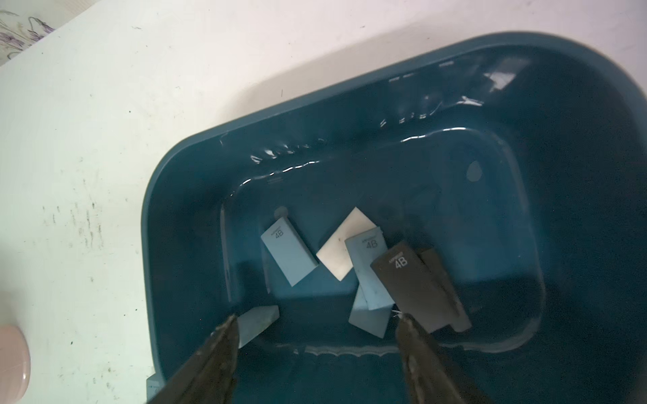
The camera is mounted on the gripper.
Does pixel (503, 72) appear closer to the camera than pixel (150, 67) in this picture? -> yes
Can you tell if pixel (499, 217) is more than 30 cm away from the camera? -> no
Could you figure out which of pixel (461, 78) and pixel (230, 260) is farther away? -> pixel (230, 260)
How far away from the viewer does pixel (460, 197) sit? -> ~14.7 cm
dist pixel (460, 197) to pixel (499, 217)? -> ~2.5 cm
